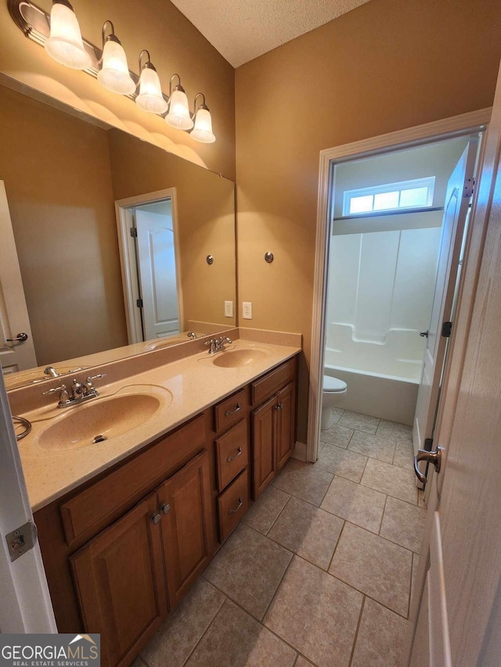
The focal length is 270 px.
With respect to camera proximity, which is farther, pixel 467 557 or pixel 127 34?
pixel 127 34

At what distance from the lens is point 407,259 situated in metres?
2.97

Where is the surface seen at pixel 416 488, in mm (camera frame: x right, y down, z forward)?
(1091, 1021, 1749)

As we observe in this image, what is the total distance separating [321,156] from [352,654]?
7.71 ft

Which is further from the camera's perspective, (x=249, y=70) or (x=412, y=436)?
(x=412, y=436)

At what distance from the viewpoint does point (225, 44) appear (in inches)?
64.2

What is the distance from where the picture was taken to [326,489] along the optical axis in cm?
175

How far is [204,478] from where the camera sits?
1.13m

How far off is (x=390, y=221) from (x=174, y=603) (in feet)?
11.5

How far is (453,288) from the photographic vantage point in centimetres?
146

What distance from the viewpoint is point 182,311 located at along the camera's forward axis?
1749mm

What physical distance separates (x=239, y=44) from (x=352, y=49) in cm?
69

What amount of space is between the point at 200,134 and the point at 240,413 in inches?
62.1

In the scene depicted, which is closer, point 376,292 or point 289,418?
point 289,418

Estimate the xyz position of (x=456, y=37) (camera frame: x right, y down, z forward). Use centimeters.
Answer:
(94, -135, 121)

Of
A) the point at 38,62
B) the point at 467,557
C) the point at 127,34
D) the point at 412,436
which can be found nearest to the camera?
the point at 467,557

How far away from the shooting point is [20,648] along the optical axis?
483mm

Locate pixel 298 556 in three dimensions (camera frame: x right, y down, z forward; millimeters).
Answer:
(243, 1124, 1337)

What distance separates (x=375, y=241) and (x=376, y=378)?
1.66m

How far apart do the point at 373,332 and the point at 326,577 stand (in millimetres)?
2636

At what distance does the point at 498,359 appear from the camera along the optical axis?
35 centimetres

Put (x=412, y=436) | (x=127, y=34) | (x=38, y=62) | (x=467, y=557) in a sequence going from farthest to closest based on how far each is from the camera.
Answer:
(x=412, y=436) > (x=127, y=34) > (x=38, y=62) > (x=467, y=557)

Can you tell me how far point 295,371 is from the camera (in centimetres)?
190
